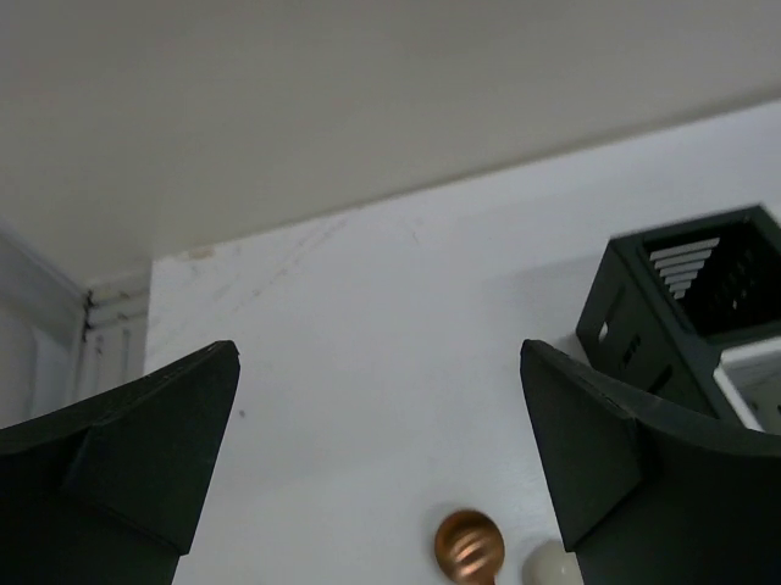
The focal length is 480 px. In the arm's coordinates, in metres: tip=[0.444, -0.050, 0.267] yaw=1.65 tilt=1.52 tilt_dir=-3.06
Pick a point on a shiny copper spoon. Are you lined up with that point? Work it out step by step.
Shiny copper spoon: pixel (467, 541)
Going straight down, the gripper lands at: (429, 519)
Error right in the image ≈ 0.027 m
Error up in the image ≈ -0.019 m
Image right, in the arm's axes = (cos(yaw), sin(yaw)) = (cos(1.65), sin(1.65)) = (-0.079, 0.997)
Image up, in the arm's axes = (-sin(yaw), cos(yaw)) = (-0.997, -0.079)
Move = error right × image right + error up × image up = 0.027 × (-0.079, 0.997) + (-0.019) × (-0.997, -0.079) = (0.017, 0.028) m
New position = tip + move = (0.444, -0.050) + (0.017, 0.028) = (0.461, -0.022) m
Length of the move = √(0.017² + 0.028²) = 0.033 m
Lined up (within 0.02 m)? 0.033 ≥ 0.02, so no
